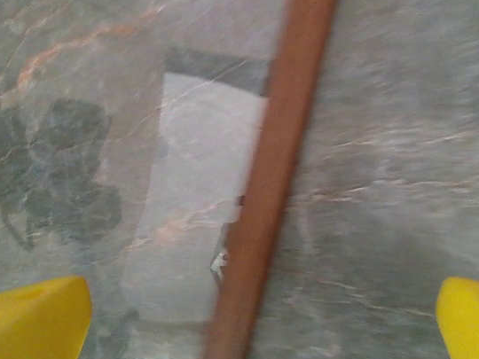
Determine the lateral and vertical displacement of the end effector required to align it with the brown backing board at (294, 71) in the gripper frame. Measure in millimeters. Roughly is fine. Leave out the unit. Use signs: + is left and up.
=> (-12, 44)
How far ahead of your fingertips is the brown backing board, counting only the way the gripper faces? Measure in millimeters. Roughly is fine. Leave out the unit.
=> 77
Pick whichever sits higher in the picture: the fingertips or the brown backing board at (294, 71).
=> the brown backing board at (294, 71)
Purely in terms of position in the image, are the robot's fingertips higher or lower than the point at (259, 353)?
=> higher
